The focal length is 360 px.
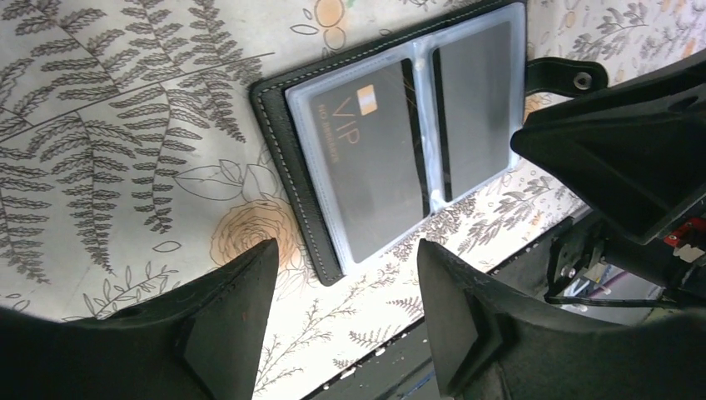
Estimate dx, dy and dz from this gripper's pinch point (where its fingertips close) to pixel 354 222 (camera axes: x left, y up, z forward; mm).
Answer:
(-2, 10, 20)

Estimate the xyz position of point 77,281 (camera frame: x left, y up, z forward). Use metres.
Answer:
(0.097, -0.027, 0.123)

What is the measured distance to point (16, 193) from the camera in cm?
10.6

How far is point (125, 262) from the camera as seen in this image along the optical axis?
0.130m

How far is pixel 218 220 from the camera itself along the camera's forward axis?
14.4cm

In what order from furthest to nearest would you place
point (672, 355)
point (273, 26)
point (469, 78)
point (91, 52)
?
point (469, 78) > point (273, 26) > point (91, 52) > point (672, 355)

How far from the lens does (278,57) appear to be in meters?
0.134

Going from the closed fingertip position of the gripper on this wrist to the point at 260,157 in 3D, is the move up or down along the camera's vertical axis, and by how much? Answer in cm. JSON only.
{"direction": "up", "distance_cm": 3.7}

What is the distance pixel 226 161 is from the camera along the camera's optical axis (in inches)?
5.39

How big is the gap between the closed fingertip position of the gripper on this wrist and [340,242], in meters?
0.022

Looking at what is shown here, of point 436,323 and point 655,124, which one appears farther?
point 655,124

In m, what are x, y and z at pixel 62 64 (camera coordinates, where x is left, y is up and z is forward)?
(0.084, 0.040, 0.101)

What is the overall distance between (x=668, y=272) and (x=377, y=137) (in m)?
0.322

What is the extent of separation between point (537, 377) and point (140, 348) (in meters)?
0.061

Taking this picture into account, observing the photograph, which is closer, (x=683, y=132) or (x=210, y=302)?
(x=210, y=302)

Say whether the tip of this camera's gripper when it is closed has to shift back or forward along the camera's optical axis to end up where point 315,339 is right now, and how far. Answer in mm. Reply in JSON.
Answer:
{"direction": "forward", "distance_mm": 50}

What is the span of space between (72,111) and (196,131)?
0.035m

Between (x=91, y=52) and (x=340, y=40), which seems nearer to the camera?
(x=91, y=52)

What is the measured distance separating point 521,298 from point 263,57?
0.378ft

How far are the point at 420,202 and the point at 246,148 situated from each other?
0.313ft

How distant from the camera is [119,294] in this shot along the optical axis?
133 millimetres

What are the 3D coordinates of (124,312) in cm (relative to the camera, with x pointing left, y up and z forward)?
(4.8, -2.3, 7.3)

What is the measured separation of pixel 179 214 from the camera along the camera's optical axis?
0.135m

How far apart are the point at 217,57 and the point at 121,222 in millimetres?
67

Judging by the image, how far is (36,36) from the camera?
9.6 cm

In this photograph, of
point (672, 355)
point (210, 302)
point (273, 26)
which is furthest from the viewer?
point (273, 26)

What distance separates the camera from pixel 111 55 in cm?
10.7
